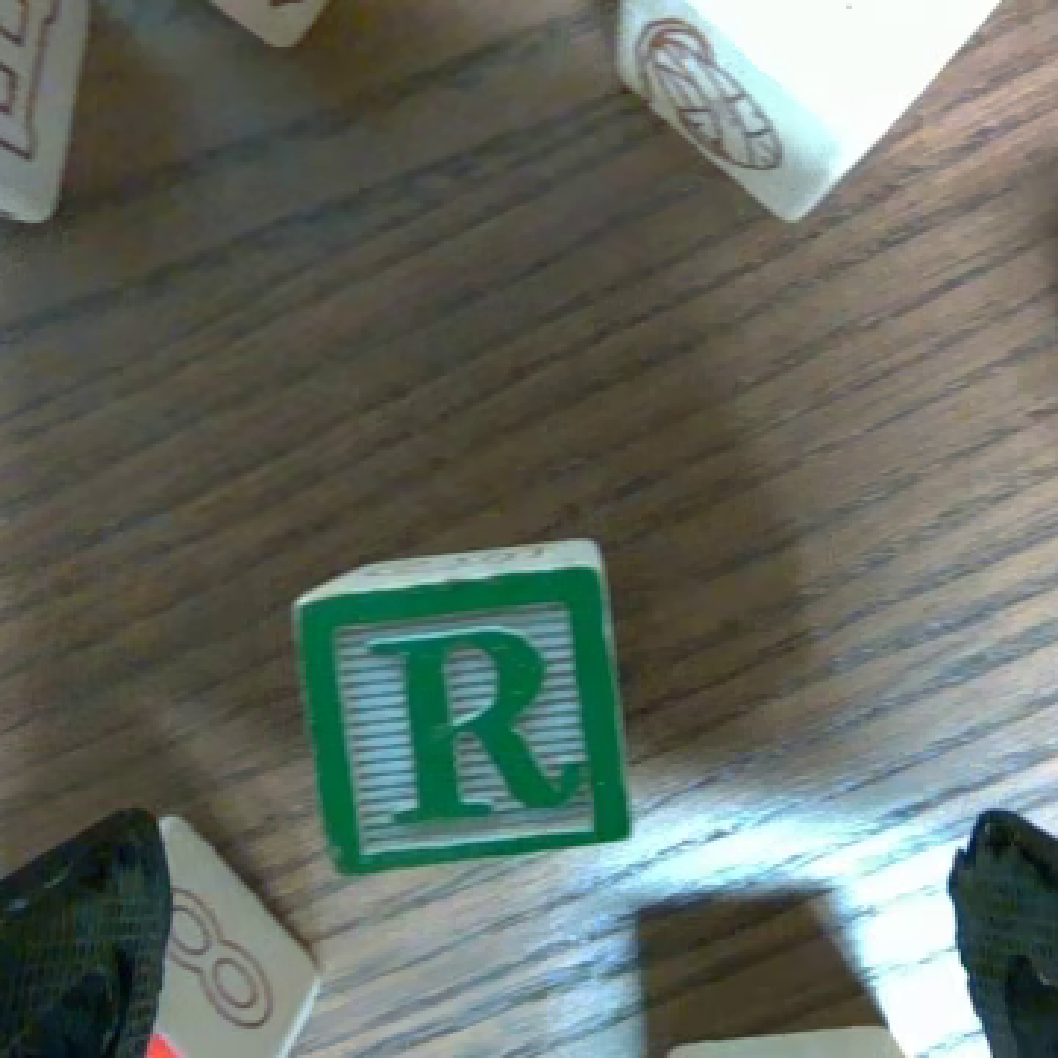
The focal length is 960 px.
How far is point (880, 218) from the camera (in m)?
0.117
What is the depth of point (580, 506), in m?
0.120
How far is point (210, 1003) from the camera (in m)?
0.103
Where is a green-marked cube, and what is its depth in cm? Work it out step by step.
Position in the image: (459, 665)
Edge pixels: (311, 725), (614, 688)
Size in the image = √((614 - 311)² + (725 - 688)²) = 305 px
Actual size ≈ 2.9 cm
Distance from the camera = focal length · actual size / size in the image = 960 · 2.9 / 305 = 9.1 cm
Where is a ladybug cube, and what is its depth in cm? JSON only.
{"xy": [786, 83], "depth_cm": 8.8}
